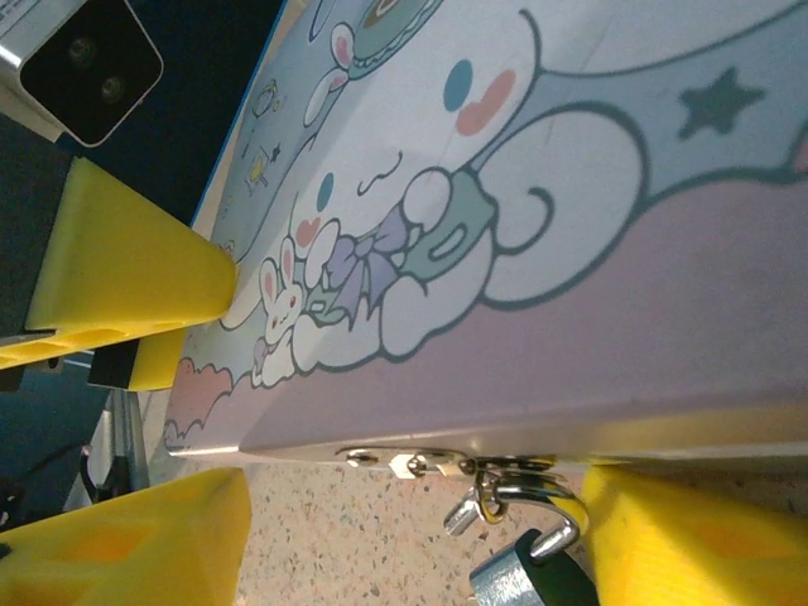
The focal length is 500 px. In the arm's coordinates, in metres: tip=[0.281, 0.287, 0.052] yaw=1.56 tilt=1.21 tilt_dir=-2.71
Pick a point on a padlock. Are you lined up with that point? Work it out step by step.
Padlock: at (528, 577)
Where the gripper would land if it went straight down: (413, 491)
Gap right in the image ≈ 0.003 m
Gap up in the image ≈ -0.014 m
Image right, in the arm's axes = (cos(yaw), sin(yaw)) = (cos(1.56), sin(1.56)) = (0.011, 1.000)
Image up, in the arm's axes = (-sin(yaw), cos(yaw)) = (-1.000, 0.011)
Move = gap right · image right + gap up · image up = 0.003 · (0.011, 1.000) + (-0.014) · (-1.000, 0.011) = (0.014, 0.003) m
Target = tip + move = (0.281, 0.287) + (0.014, 0.003) = (0.295, 0.290) m
Distance to move = √(0.014² + 0.003²) = 0.014 m
Lined up (within 0.02 m)? 0.014 < 0.02, so yes
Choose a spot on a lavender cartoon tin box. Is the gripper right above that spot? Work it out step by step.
Lavender cartoon tin box: at (606, 253)
Where the gripper would land if it went straight down: (413, 491)
Gap right in the image ≈ 0.059 m
Gap up in the image ≈ 0.005 m
Image right, in the arm's axes = (cos(yaw), sin(yaw)) = (cos(1.56), sin(1.56)) = (0.011, 1.000)
Image up, in the arm's axes = (-sin(yaw), cos(yaw)) = (-1.000, 0.011)
Move = gap right · image right + gap up · image up = 0.059 · (0.011, 1.000) + 0.005 · (-1.000, 0.011) = (-0.004, 0.059) m
Target = tip + move = (0.281, 0.287) + (-0.004, 0.059) = (0.277, 0.346) m
Distance to move = √((-0.004)² + 0.059²) = 0.059 m
Lined up (within 0.02 m)? 0.059 ≥ 0.02, so no
